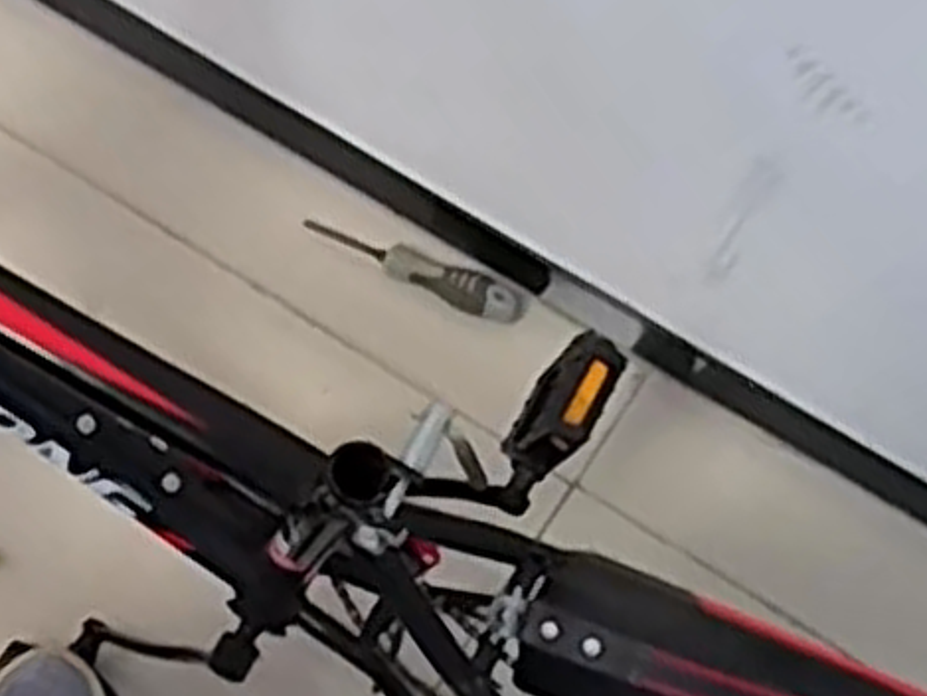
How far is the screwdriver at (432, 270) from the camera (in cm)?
113.7
